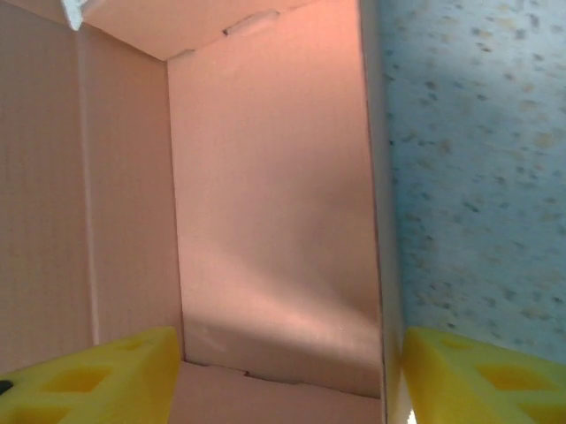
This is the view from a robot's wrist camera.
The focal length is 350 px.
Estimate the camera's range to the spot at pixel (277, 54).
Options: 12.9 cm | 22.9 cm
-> 12.9 cm
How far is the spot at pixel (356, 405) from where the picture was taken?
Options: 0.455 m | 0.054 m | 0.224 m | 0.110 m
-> 0.110 m
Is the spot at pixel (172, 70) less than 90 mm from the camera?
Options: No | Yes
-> No
